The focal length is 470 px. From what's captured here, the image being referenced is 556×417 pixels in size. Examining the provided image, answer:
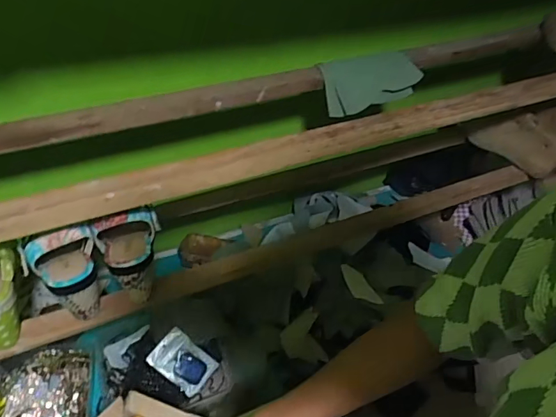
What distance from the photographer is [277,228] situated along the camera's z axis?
1.093 metres

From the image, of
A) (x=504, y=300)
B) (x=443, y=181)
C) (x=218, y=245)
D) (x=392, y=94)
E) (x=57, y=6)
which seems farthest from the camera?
(x=443, y=181)

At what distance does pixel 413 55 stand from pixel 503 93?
0.539 feet

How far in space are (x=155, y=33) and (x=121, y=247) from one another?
0.378 metres

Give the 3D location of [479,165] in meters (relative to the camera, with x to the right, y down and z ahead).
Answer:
(0.548, -0.117, 1.266)

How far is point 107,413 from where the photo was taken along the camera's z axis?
52.5cm

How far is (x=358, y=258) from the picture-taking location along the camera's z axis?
106.4 cm

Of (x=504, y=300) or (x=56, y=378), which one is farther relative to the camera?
(x=56, y=378)

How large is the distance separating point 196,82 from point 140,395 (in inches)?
23.93

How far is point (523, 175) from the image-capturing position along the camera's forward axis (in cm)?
93.0

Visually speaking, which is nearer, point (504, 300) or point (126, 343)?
point (504, 300)

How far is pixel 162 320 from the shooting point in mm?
836

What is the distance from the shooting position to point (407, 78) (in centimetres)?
78.2

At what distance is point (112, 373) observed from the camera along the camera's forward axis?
2.589ft

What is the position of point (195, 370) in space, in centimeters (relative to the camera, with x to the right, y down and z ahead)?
(-13.5, 26.4, 76.0)

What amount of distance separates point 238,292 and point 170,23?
48.6 centimetres

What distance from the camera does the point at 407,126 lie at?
67.0cm

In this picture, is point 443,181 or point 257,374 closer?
point 257,374

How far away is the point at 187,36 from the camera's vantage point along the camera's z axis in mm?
793

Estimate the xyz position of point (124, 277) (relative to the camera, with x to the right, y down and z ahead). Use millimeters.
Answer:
(-195, 88, 590)

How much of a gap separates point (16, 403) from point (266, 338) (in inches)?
16.53

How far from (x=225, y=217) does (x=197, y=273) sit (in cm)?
43.4

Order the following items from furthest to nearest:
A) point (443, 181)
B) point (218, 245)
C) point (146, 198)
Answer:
point (443, 181), point (218, 245), point (146, 198)
